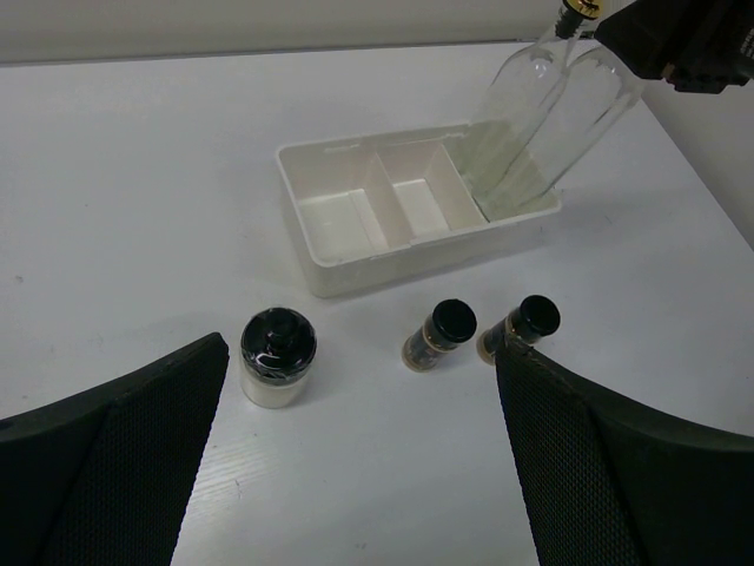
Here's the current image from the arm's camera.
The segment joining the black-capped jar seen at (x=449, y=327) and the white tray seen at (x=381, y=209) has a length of 0.195 meters.
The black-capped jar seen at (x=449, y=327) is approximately 0.034 meters in width.
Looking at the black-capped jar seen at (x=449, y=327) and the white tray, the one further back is the white tray.
